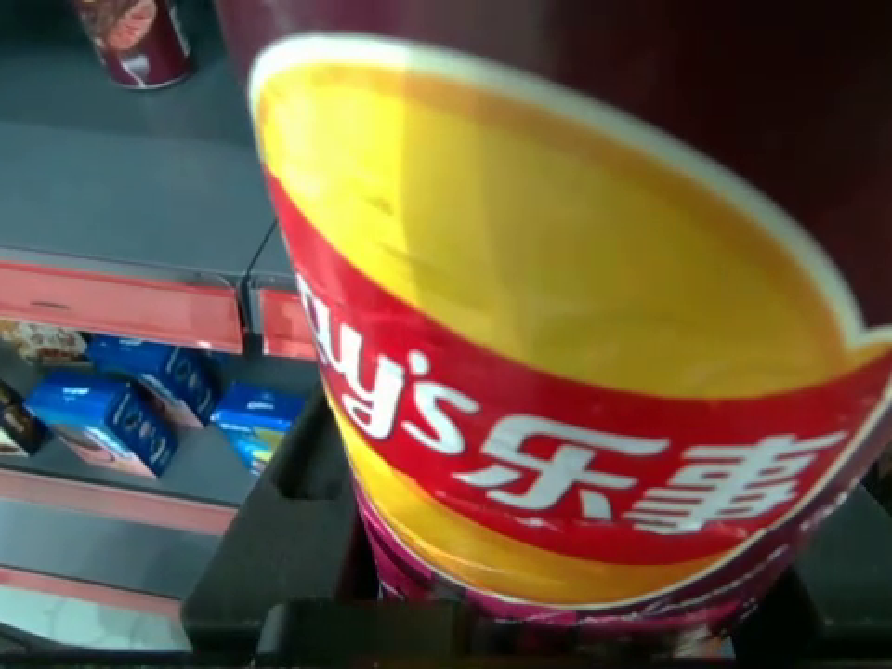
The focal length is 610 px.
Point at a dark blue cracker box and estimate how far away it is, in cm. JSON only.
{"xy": [91, 407], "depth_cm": 63.2}
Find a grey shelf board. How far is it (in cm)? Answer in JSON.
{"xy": [75, 173], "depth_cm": 43.1}
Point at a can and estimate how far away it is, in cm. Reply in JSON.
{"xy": [153, 36], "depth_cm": 46.6}
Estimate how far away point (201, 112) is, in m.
0.470
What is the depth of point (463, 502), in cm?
6.1
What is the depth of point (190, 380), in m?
0.701
